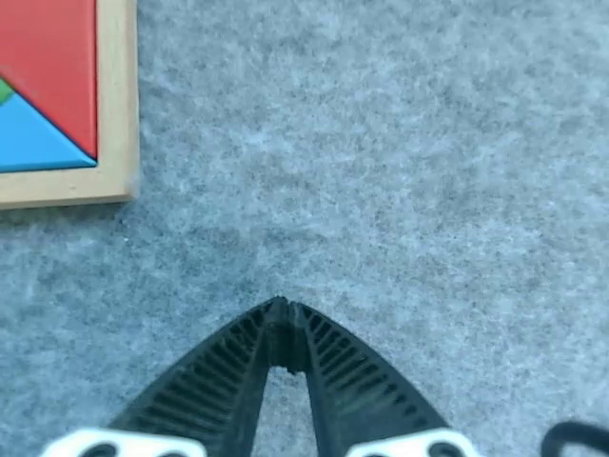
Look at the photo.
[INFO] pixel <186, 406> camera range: 84 mm
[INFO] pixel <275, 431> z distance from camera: 126 mm
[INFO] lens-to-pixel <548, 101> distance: 141 mm
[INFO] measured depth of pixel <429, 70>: 142 mm
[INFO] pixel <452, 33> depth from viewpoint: 144 mm
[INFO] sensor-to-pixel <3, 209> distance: 132 mm
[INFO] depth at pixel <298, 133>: 137 mm
